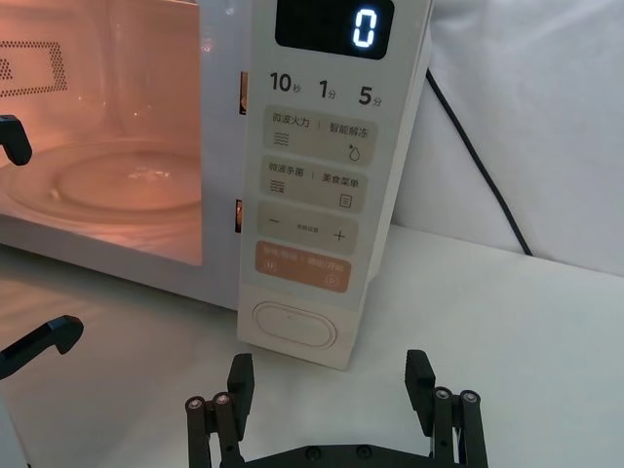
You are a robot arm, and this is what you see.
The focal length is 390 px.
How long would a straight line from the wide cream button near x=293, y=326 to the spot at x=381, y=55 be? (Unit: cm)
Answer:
Roughly 16.9 centimeters
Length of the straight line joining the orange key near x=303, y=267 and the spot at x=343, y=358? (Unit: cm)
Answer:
Roughly 7.3 centimeters
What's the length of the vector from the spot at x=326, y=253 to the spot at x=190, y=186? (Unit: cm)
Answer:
Roughly 24.5 centimeters
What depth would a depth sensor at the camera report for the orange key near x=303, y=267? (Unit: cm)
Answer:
Roughly 23.3 centimeters
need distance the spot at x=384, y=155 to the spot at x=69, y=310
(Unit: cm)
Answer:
Roughly 27.3 centimeters
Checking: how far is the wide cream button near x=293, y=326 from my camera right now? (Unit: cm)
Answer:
Roughly 25.5 centimeters
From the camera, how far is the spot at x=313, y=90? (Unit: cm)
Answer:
Roughly 18.7 centimeters
